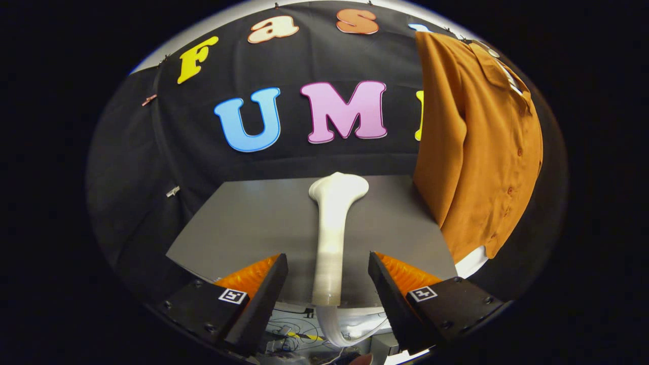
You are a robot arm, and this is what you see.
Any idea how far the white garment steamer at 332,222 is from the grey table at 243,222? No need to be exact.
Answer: ~178 millimetres
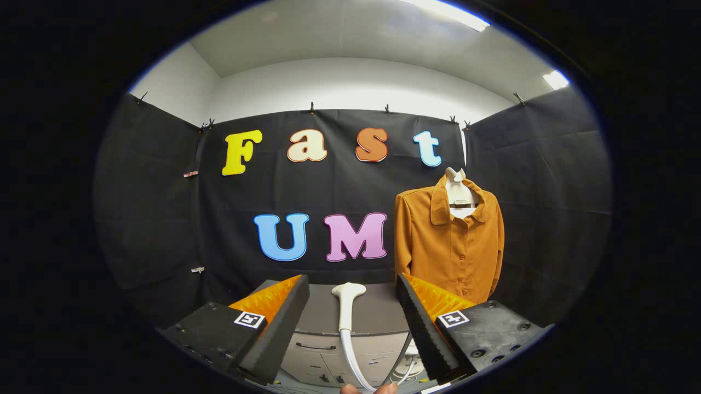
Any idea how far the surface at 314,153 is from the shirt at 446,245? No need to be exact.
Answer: ~853 millimetres
